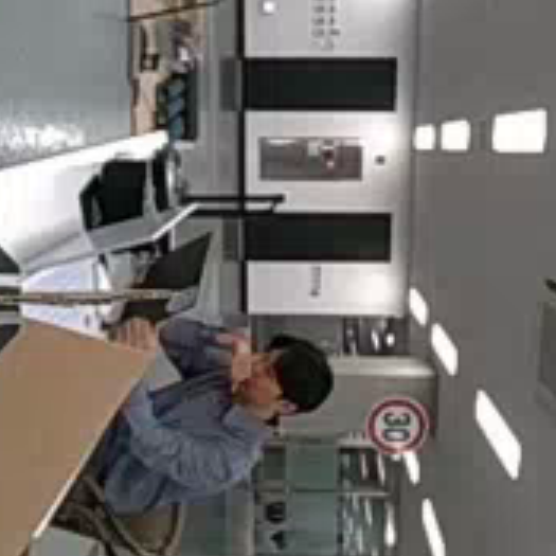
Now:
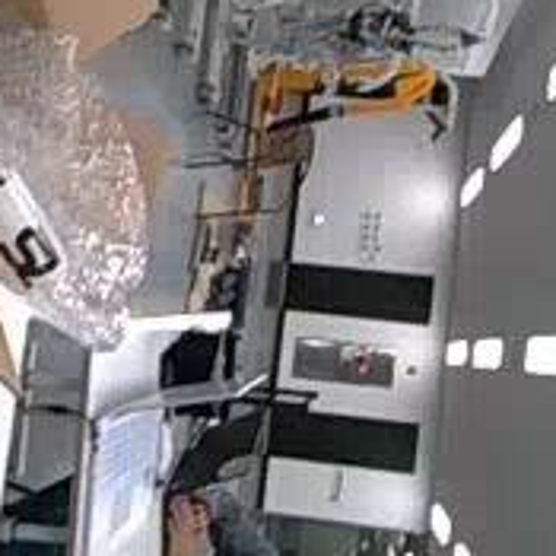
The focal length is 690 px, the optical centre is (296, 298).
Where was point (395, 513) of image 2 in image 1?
[374, 300]
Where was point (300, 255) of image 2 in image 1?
[253, 49]
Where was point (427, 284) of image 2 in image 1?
[391, 66]
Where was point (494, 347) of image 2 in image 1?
[460, 130]
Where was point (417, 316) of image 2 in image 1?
[383, 102]
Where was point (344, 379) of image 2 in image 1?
[313, 176]
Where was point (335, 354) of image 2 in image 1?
[301, 151]
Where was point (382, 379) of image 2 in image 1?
[352, 172]
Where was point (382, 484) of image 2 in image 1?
[360, 275]
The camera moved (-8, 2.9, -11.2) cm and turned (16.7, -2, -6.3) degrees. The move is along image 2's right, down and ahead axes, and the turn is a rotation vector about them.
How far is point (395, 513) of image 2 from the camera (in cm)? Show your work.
Match in image 1: (374, 300)
Lens distortion: small
Corrected for the turn = (374, 300) rotated by (-16.7, 2, 6.3) degrees = (391, 518)
Disparity in y = 518 - 513 = 5 px, too small to triangulate
Estimated depth ≈ 1000.5 cm
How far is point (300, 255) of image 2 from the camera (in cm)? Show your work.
Match in image 1: (253, 49)
Lens distortion: small
Corrected for the turn = (253, 49) rotated by (-16.7, 2, 6.3) degrees = (294, 258)
Disparity in x = 294 - 300 = -6 px, too small to triangulate
Estimated depth ≈ 987.2 cm
